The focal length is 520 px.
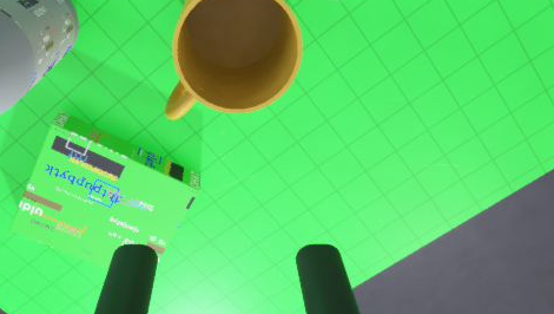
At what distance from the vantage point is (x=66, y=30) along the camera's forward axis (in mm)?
386

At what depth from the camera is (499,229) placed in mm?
1513

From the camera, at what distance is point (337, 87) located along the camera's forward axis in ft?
1.538

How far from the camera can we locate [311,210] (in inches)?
20.44

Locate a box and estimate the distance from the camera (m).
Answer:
(101, 194), 0.455 m

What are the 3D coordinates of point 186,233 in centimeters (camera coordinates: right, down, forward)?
(-9.1, 7.7, 51.6)

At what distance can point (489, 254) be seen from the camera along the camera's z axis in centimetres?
154.8

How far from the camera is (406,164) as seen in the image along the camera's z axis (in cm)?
50.8

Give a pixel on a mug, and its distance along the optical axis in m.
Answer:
[233, 44], 0.439 m

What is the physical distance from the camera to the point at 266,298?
1.839 ft

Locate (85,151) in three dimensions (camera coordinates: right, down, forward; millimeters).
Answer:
(-165, -5, 436)

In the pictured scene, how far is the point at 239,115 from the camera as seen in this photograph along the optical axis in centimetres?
47.0
